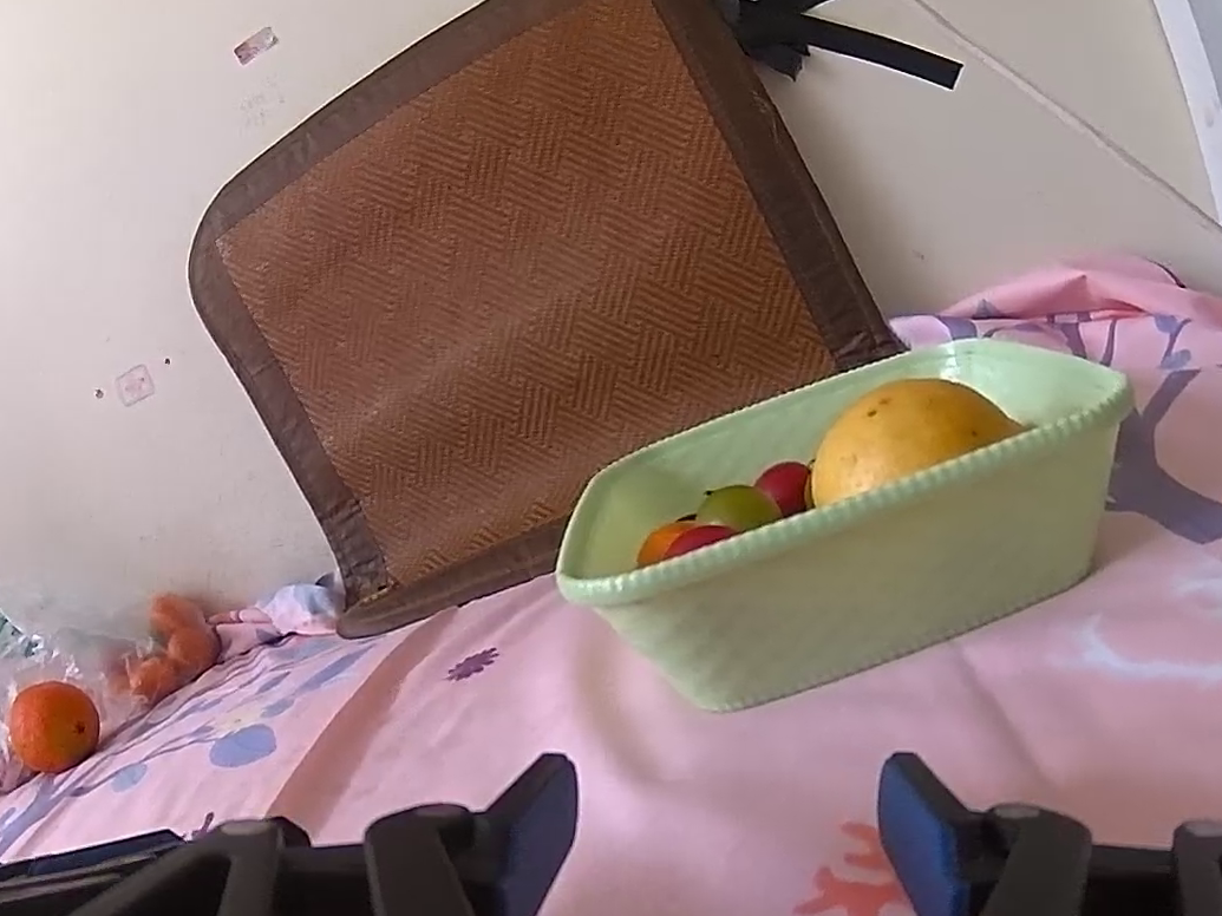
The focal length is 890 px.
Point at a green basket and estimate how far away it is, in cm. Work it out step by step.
Position in the image: (799, 602)
Edges: (599, 612), (1118, 426)
Size in the image = sqrt((1118 - 599)^2 + (612 - 426)^2) = 551 px
Actual size: about 14.5 cm
Distance = focal length * actual size / size in the image = 890 * 14.5 / 551 = 23.4 cm
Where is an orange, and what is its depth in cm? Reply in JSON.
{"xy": [51, 714], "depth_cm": 45.2}
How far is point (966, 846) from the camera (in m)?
0.099
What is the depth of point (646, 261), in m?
0.487
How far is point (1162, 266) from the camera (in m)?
0.496
